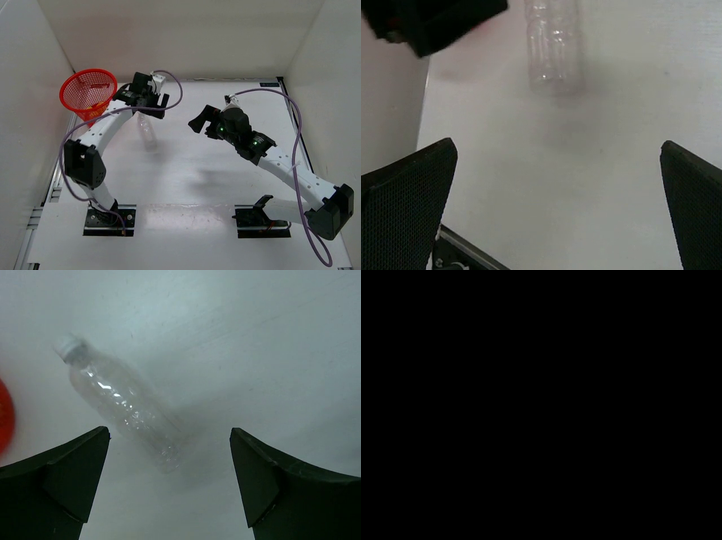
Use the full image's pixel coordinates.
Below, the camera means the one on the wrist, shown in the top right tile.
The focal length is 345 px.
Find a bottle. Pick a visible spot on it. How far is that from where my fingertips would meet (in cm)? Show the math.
Where the fingertips would meet: pixel (557, 148), depth ≈ 14.9 cm
Bottle: pixel (551, 17), depth ≈ 48.3 cm
Ahead = object depth - fingertip depth = 48.3 - 14.9 = 33.4 cm
Right of the fingertips ≈ -2.3 cm
Down from the fingertips ≈ -14.7 cm
Total distance = √(ahead² + right² + down²) = √(33.4² + (-2.3)² + (-14.7)²) = 36.6 cm
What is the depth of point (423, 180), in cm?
11.9
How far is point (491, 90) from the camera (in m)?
0.570
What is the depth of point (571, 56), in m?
0.466
